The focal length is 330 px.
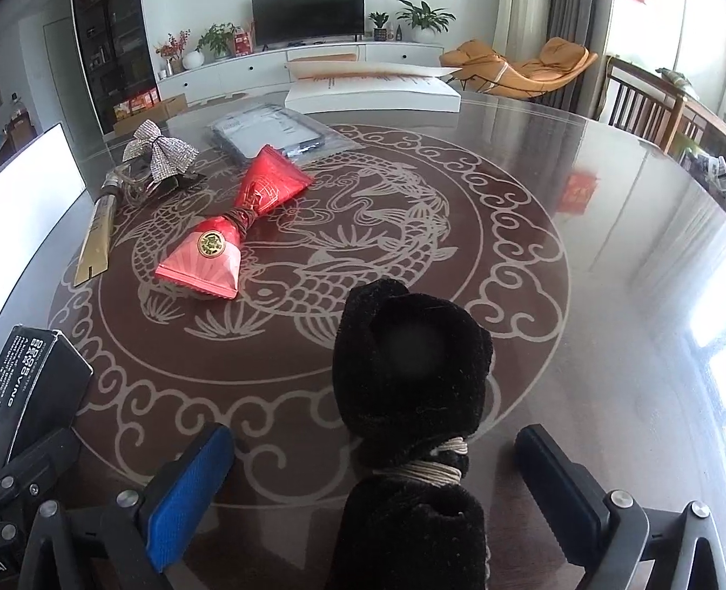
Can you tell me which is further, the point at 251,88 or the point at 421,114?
the point at 251,88

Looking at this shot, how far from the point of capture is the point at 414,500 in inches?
2.36

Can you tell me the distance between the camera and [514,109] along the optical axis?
391 mm

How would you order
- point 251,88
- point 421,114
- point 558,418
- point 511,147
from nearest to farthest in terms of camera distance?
point 558,418, point 511,147, point 421,114, point 251,88

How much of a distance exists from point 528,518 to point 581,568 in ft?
0.110

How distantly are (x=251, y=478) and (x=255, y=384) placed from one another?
38 mm

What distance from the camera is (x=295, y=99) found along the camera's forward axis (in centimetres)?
33.3

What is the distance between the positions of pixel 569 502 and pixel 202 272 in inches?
6.80

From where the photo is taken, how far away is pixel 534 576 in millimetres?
71

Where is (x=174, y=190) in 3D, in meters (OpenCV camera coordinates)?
(-0.160, -0.093, 0.243)

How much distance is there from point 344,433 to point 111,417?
0.362 feet

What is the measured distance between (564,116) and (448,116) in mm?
250

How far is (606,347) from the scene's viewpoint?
0.436ft

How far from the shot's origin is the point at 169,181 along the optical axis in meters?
0.230

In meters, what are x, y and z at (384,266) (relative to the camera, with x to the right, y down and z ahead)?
(0.011, -0.014, 0.168)

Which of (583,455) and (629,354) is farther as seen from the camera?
(629,354)

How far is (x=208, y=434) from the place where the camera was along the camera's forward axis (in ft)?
0.309

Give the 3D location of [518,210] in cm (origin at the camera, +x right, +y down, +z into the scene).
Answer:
(10.5, -6.0, 20.6)

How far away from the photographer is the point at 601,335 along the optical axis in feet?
0.450

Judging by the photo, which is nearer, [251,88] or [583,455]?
[583,455]

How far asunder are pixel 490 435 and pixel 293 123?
0.303 meters

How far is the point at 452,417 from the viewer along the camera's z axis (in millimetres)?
74

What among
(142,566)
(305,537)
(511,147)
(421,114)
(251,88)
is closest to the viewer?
(142,566)
